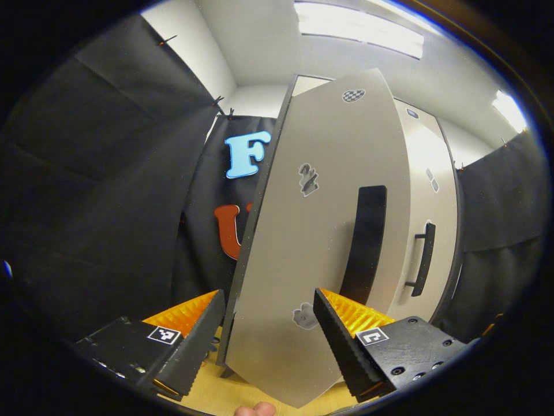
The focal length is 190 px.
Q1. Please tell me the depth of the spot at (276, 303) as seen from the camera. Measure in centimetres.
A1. 27.3

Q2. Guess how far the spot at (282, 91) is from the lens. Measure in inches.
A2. 81.4

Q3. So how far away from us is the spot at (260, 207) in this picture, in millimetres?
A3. 360

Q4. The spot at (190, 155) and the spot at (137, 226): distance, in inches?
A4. 23.0

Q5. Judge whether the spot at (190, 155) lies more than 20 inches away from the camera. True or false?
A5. True

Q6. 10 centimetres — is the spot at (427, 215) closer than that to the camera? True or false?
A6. False

